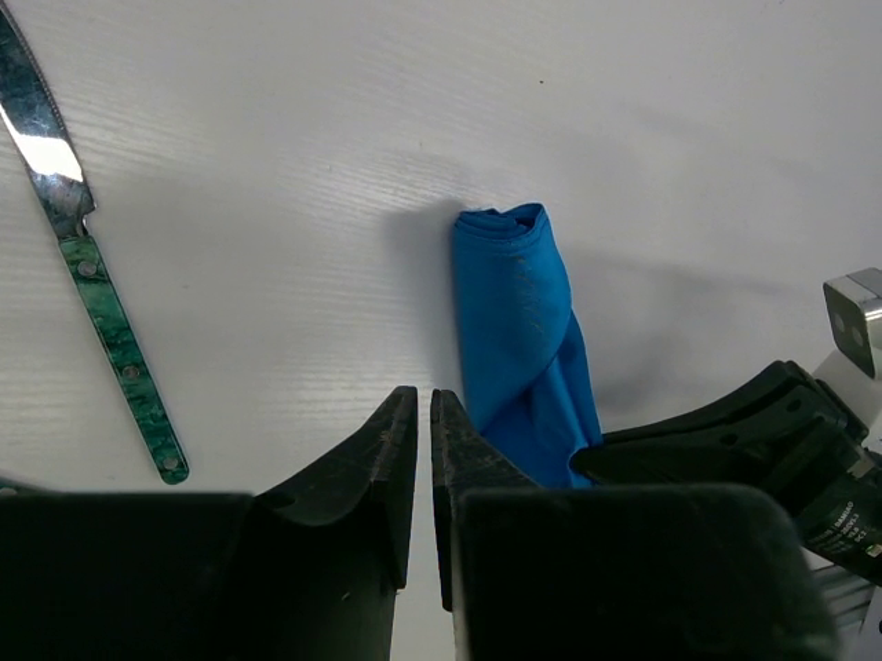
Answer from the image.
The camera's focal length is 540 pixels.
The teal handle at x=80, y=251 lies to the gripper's left.
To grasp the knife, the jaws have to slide left.
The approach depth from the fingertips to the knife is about 4.3 in.
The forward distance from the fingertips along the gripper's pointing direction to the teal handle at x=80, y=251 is 3.2 in.
